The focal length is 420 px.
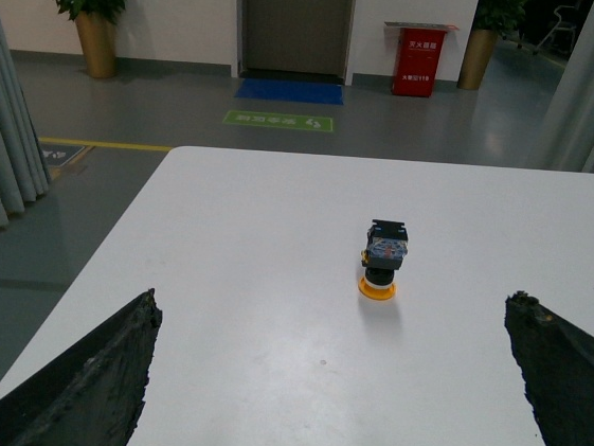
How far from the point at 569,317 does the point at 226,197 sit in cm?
41.3

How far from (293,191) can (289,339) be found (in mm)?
277

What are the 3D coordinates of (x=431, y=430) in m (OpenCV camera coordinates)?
(0.093, 0.143, 0.292)

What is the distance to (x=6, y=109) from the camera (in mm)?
1382

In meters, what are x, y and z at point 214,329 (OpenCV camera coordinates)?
(-0.072, 0.092, 0.365)

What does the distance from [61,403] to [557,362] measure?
90mm

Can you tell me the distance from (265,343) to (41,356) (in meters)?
0.179

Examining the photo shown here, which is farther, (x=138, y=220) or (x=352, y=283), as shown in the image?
(x=138, y=220)

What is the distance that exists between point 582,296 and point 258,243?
1.130 ft

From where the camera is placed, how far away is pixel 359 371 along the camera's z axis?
1.095ft

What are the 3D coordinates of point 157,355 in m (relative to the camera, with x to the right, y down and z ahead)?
(-0.113, 0.106, 0.338)

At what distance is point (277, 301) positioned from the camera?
1.313 feet

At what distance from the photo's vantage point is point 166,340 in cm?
35.2

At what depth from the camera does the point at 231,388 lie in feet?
1.031

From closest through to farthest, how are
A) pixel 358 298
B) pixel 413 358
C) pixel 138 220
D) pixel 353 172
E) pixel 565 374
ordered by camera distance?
pixel 565 374 → pixel 413 358 → pixel 358 298 → pixel 138 220 → pixel 353 172

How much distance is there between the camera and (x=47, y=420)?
61 millimetres

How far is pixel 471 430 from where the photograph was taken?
0.294 meters

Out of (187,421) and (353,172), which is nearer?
(187,421)

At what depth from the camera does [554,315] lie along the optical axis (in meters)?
0.090

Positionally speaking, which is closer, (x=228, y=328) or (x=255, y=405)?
(x=255, y=405)

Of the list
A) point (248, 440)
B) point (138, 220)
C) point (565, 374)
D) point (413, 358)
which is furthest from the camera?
point (138, 220)

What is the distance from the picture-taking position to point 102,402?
74 mm

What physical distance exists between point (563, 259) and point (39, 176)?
1792 mm
